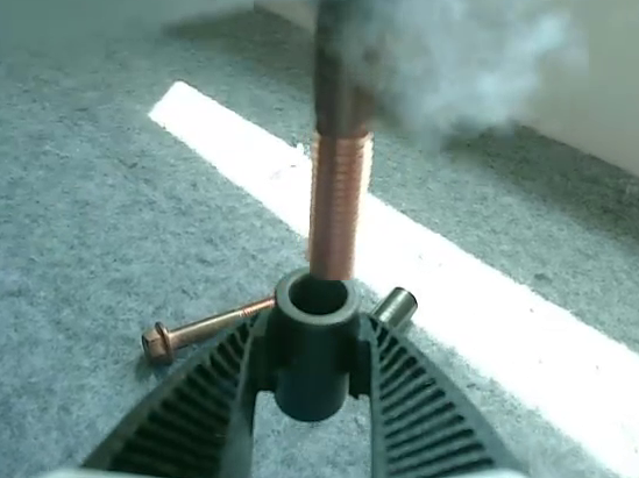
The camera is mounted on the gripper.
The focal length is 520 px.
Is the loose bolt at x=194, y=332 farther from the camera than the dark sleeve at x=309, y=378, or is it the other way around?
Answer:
loose bolt
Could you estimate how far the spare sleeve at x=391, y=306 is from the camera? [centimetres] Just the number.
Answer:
26.9
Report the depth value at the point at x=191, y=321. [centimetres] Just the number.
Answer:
27.0
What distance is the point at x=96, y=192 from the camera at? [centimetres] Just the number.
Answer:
33.8
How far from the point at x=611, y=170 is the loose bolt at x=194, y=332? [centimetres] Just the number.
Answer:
35.5
